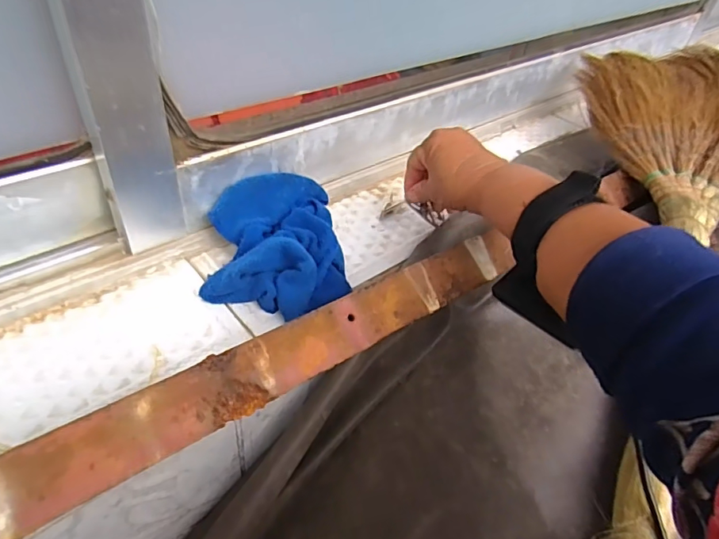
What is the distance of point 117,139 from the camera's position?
1.059 ft

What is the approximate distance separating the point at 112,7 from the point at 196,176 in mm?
127

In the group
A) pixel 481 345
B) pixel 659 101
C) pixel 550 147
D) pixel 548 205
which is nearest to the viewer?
pixel 548 205

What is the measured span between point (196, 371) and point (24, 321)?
0.167 meters

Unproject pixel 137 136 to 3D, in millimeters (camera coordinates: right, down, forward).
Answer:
(-150, -90, 331)

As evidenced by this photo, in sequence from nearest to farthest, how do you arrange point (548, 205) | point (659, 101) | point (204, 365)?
point (204, 365)
point (548, 205)
point (659, 101)

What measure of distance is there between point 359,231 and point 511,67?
305 mm

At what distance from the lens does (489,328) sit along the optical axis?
0.403 meters

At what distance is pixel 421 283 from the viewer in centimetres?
35.4

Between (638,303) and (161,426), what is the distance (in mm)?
238

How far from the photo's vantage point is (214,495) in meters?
0.429

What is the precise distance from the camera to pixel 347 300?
0.322 m

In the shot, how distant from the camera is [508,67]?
1.910ft

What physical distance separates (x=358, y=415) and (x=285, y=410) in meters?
0.070

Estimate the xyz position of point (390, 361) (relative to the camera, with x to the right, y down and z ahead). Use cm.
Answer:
(2.6, 7.6, 40.4)

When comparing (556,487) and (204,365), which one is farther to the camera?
(556,487)

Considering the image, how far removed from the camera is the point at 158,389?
0.255 metres

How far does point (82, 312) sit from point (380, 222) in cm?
26.4

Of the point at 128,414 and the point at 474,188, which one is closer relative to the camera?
the point at 128,414

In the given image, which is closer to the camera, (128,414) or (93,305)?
(128,414)

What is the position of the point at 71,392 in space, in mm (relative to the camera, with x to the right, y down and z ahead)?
(-183, 78, 311)

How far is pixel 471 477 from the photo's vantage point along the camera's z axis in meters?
0.346

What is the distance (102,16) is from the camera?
0.921 ft
